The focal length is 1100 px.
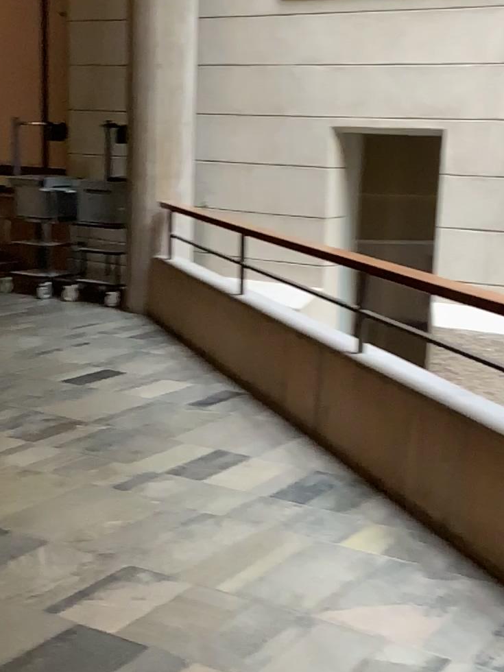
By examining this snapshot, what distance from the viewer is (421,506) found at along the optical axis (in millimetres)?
4369

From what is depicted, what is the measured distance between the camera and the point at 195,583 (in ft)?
12.0

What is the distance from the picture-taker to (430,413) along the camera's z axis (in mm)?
4314

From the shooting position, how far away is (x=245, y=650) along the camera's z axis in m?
3.18

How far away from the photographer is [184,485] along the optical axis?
182 inches

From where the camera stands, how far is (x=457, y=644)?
3.26m
